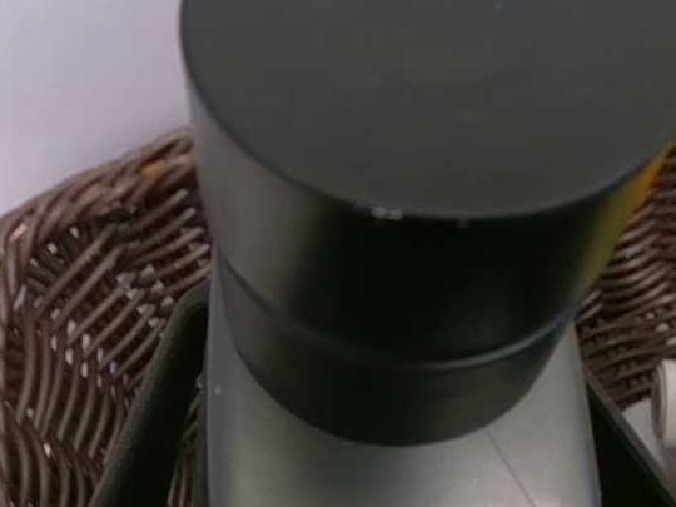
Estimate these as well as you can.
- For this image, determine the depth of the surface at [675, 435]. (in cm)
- 19.1cm.
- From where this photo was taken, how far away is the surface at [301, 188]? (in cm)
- That's 4.6cm.
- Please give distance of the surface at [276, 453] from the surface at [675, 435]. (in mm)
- 150mm or so.
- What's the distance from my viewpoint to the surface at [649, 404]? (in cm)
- About 21.2cm from the camera.
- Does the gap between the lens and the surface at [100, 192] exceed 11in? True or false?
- false
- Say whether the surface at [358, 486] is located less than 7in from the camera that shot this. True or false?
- true
